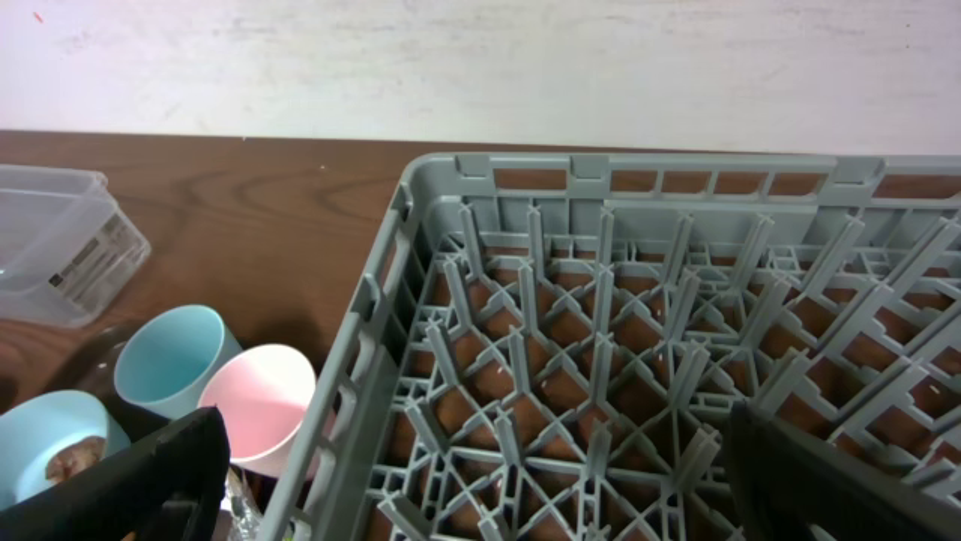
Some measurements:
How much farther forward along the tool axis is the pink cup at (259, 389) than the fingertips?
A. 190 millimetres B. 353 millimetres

A

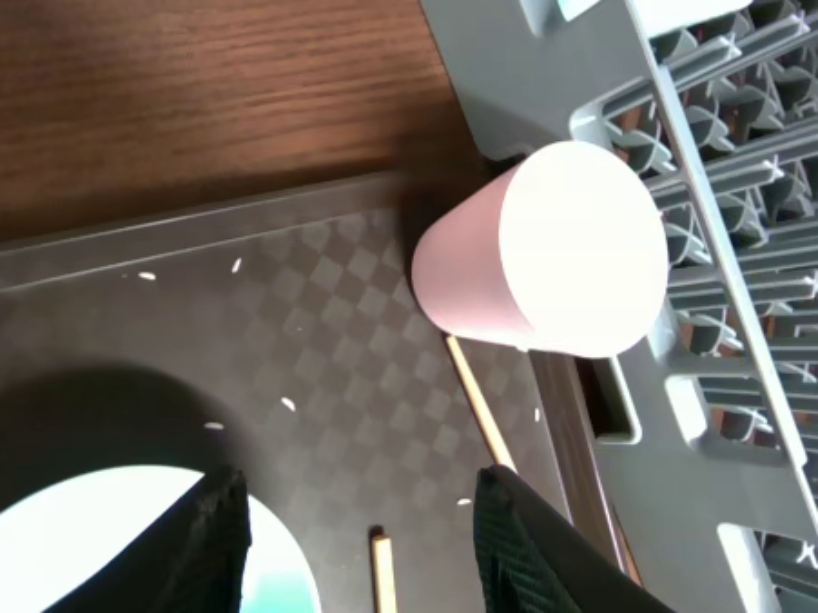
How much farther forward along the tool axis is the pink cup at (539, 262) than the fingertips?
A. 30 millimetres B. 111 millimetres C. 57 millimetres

B

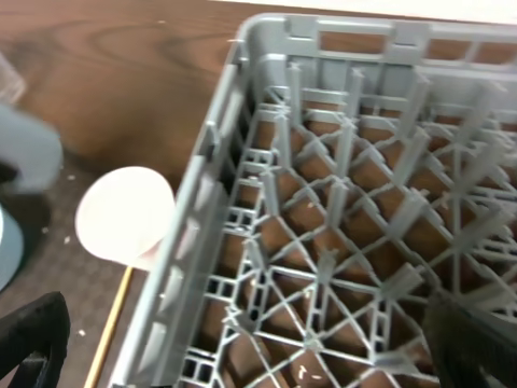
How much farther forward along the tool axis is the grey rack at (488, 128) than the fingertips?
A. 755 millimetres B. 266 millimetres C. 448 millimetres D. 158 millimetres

B

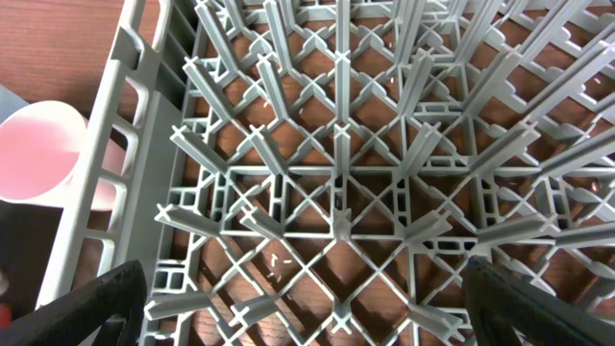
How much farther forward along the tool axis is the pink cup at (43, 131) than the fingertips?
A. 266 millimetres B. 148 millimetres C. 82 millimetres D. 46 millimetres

B

